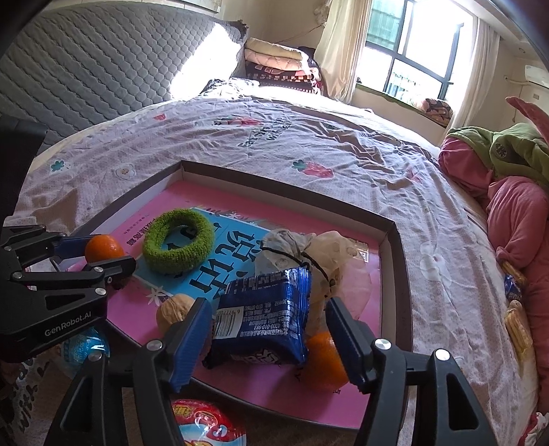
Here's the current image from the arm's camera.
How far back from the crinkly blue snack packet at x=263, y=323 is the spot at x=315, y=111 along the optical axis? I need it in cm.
Around 60.3 centimetres.

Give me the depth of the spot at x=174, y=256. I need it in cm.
Around 16.3 centimetres.

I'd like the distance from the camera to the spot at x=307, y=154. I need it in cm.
Around 42.2 centimetres.

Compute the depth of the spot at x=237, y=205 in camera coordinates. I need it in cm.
Around 26.4 centimetres.

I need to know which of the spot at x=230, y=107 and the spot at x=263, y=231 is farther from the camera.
The spot at x=230, y=107.

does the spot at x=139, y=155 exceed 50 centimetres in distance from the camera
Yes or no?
No.

